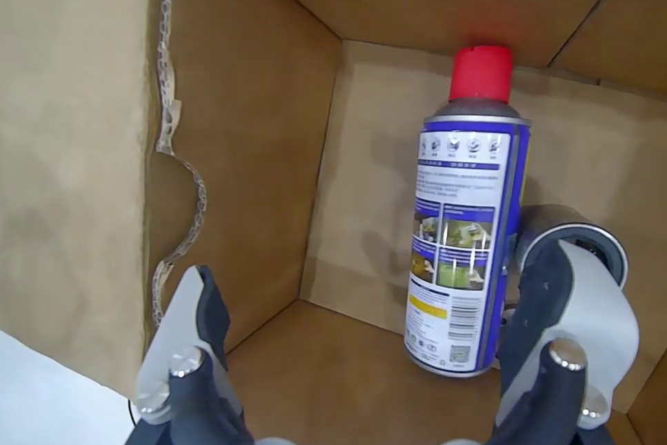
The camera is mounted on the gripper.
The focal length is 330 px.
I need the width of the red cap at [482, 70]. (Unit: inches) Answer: roughly 1.2 in
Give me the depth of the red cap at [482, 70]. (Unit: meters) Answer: Close to 0.173 m.
